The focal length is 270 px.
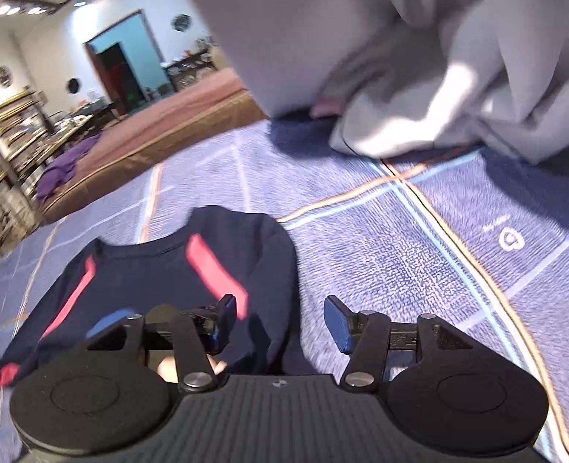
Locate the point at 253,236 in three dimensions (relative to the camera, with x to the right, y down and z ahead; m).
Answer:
(-0.028, 0.004, 0.247)

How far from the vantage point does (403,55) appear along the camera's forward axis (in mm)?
275

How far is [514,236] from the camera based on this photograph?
181mm

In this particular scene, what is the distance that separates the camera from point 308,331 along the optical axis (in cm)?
18.6

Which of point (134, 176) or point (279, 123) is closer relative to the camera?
point (279, 123)

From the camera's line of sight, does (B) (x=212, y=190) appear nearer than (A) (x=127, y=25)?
Yes

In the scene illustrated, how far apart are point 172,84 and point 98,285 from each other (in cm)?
437.9

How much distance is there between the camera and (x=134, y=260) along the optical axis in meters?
0.296

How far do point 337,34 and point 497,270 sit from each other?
276 millimetres

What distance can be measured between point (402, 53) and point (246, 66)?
198 mm

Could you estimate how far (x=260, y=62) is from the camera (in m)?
0.274

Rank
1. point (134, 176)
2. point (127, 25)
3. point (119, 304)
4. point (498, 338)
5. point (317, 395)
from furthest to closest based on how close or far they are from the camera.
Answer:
point (127, 25) → point (134, 176) → point (119, 304) → point (498, 338) → point (317, 395)

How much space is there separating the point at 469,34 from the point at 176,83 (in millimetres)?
4477

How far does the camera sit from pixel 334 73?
30.6 centimetres

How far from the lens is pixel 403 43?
0.270 m

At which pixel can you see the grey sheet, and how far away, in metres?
(410, 83), 0.271 metres

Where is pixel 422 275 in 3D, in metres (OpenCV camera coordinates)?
(0.105, 0.033, 0.190)

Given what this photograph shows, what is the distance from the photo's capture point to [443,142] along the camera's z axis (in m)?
0.269
